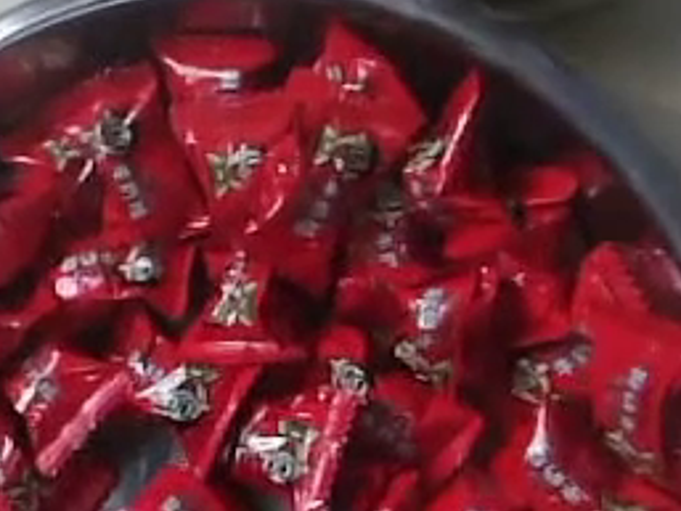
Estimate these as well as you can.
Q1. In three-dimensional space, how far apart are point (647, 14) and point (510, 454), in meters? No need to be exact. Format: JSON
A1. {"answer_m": 0.11}

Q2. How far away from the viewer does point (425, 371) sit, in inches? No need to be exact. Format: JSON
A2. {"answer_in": 11}

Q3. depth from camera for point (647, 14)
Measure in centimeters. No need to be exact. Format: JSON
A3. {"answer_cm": 31}

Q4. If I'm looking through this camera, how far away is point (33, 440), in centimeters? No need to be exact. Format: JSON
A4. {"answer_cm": 30}

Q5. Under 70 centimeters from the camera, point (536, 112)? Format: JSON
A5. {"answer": true}

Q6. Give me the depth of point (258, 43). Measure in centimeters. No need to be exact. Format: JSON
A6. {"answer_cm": 30}

